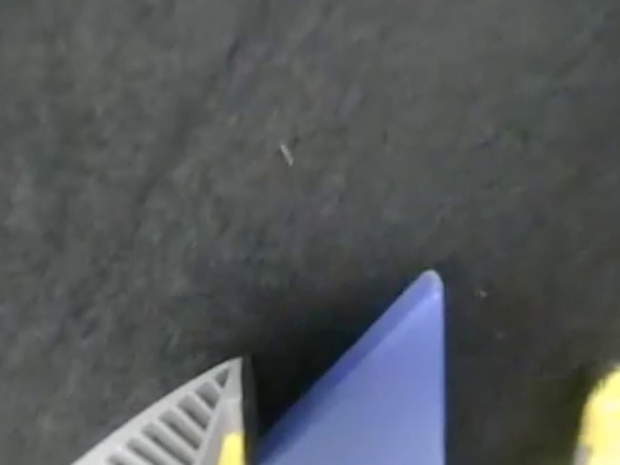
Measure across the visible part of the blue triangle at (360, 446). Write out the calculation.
Actual span: about 3.0 cm
Endpoints: (260, 446), (444, 446)
Span in the image = 444 - 260 = 184 px
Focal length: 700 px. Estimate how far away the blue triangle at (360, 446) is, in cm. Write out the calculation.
Depth = focal length * actual span / span in the image = 700 * 3.0 / 184 = 11.4 cm
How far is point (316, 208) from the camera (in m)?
0.11
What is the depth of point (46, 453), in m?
0.12
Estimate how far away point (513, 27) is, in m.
0.10
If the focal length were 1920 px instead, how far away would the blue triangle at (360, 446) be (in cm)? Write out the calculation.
Depth = focal length * actual span / span in the image = 1920 * 3.0 / 184 = 31.3 cm
